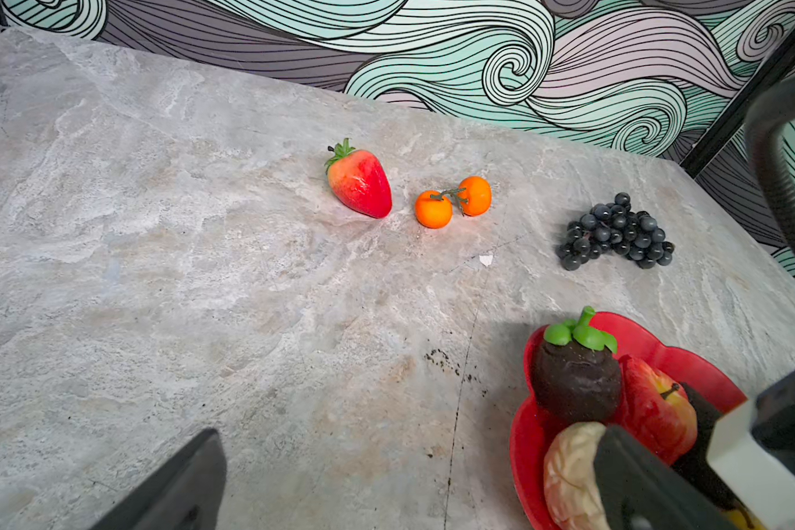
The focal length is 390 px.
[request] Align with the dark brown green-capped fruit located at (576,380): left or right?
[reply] Right.
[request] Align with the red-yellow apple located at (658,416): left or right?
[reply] Right.
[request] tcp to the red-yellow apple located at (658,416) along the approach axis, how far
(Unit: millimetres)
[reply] 119 mm.
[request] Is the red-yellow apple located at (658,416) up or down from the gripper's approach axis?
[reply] Down.
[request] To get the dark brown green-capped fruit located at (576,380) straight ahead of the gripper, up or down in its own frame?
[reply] Down.
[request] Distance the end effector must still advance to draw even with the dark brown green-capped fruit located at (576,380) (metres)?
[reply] 0.126 m.
